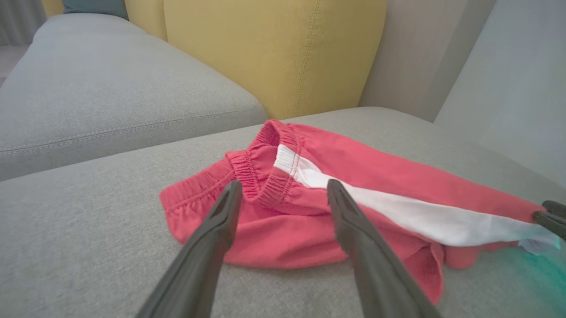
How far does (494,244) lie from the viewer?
19.6 cm

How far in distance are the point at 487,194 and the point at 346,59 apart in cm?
48.4

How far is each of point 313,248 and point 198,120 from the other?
0.40 metres

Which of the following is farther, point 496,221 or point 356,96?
point 356,96

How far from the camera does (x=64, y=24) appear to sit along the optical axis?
1089mm

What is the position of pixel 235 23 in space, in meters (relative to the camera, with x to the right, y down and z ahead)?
(-0.141, -0.432, 0.638)

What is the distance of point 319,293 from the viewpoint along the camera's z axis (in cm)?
14.3

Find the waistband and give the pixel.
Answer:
[261,186]

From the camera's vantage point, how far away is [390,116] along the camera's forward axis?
0.49 metres

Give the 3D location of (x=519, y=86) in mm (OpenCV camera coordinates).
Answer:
(677, -232, 580)

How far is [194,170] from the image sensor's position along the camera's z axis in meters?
0.23

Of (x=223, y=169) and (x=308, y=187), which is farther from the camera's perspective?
(x=223, y=169)

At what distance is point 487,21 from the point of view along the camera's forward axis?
23.31 inches

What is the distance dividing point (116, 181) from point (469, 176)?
44.6 cm

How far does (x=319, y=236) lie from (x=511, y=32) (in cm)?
85.7

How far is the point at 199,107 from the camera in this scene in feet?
1.52

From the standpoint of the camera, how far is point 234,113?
0.50 m

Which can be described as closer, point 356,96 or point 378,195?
point 378,195
